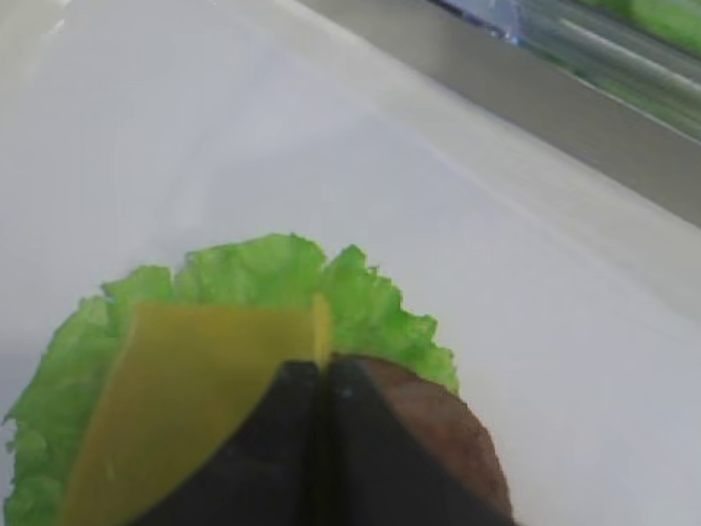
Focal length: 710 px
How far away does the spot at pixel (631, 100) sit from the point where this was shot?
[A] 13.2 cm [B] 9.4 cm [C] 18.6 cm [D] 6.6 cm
[C] 18.6 cm
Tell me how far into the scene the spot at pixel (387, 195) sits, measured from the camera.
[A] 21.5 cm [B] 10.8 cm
[A] 21.5 cm
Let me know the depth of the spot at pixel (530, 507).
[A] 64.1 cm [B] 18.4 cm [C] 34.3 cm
[B] 18.4 cm
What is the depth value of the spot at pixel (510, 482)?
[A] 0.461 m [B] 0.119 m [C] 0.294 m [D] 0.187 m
[D] 0.187 m
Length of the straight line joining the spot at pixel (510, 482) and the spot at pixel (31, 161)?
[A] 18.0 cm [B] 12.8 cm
[A] 18.0 cm
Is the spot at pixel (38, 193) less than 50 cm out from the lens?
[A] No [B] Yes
[B] Yes
